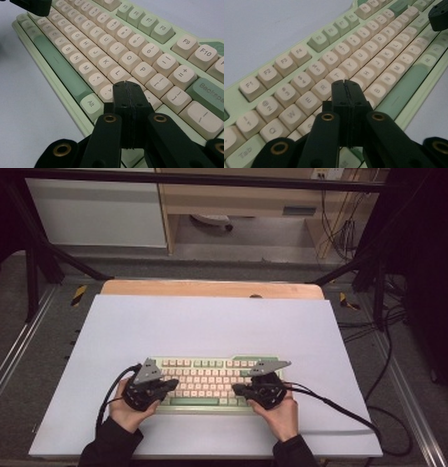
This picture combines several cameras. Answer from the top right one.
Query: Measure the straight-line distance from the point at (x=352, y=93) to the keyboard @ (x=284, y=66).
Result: about 3.4 inches
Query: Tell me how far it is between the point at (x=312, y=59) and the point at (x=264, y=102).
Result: about 2.6 inches
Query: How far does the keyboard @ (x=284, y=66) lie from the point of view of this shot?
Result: about 5.6 inches
